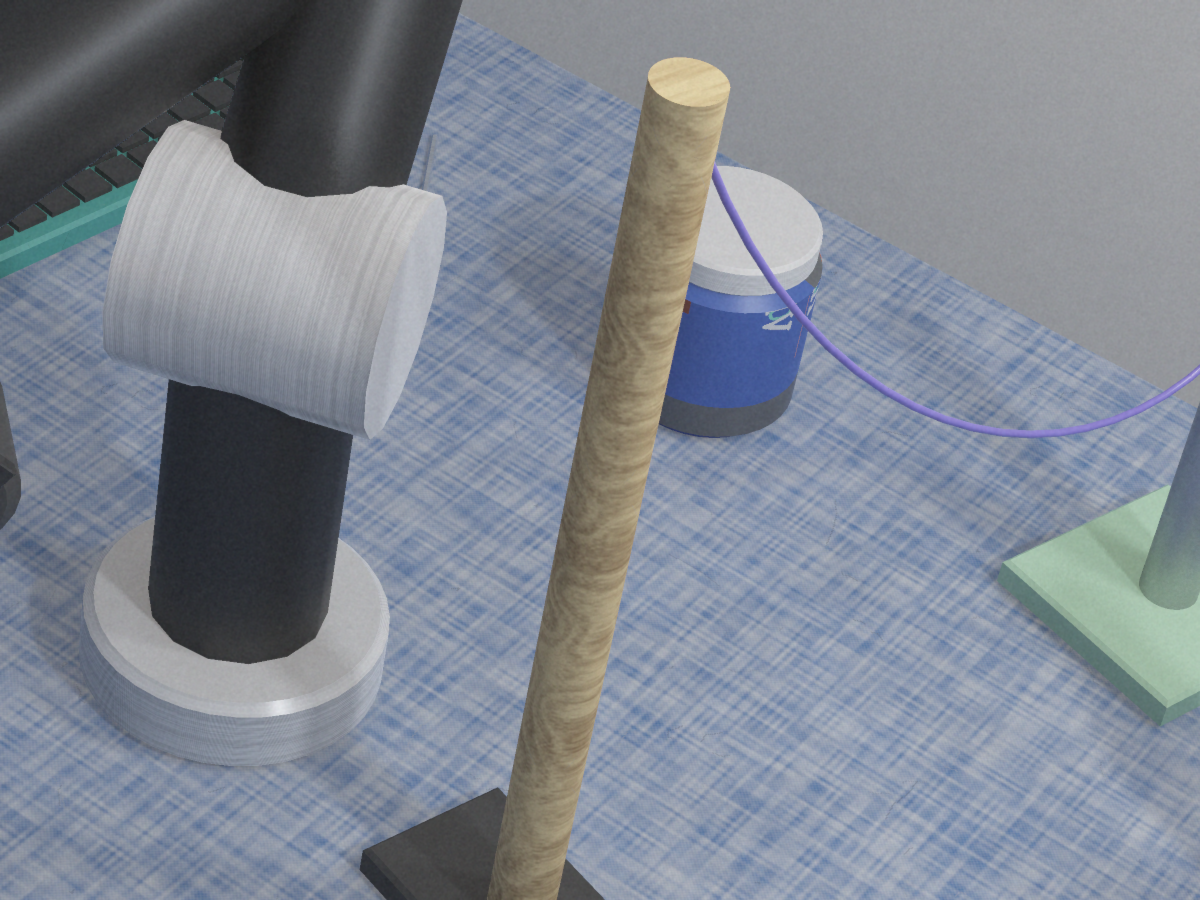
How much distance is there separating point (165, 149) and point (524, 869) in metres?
0.293

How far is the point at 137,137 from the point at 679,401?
29.3cm

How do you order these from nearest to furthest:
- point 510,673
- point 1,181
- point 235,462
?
point 1,181, point 235,462, point 510,673

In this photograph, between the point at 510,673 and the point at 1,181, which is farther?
the point at 510,673

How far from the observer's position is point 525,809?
1330mm

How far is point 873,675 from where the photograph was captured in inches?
60.20

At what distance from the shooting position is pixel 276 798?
1426 mm

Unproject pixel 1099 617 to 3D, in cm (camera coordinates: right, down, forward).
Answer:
(21.1, 7.1, 155.5)

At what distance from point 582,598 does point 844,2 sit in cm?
84.4

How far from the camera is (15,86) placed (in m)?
1.266

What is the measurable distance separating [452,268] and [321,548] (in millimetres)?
309

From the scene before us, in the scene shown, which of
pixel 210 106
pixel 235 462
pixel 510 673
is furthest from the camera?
pixel 210 106

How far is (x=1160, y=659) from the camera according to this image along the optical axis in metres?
1.541

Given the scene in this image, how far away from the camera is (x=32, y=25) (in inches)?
50.09

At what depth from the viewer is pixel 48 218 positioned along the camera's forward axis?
1652mm

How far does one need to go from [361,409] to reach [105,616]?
7.08 inches

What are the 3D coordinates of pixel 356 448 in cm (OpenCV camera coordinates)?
(-10.5, -0.1, 158.7)

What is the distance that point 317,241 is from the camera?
1.305m

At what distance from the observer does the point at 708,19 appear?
2.099 m

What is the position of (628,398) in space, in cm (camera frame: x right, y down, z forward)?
(0.9, -1.7, 120.0)

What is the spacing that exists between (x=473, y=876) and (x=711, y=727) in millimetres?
146

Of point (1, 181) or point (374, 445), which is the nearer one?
point (1, 181)

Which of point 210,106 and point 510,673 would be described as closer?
point 510,673
